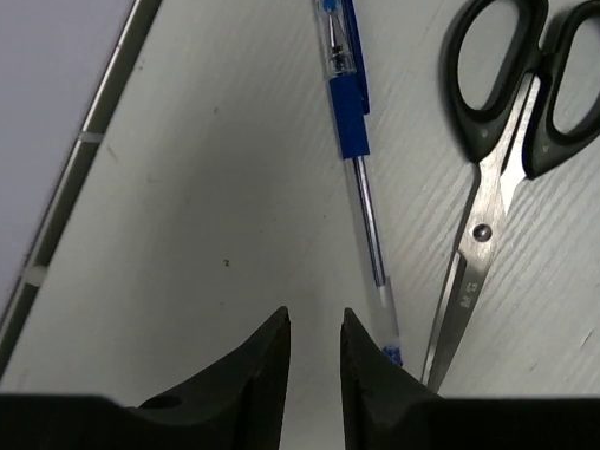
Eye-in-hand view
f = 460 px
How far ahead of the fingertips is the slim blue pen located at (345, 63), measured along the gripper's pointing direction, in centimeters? 8.1
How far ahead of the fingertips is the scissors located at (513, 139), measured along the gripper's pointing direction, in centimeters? 6.2
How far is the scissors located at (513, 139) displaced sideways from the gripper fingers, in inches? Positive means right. +2.8
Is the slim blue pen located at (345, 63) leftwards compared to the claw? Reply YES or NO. NO.
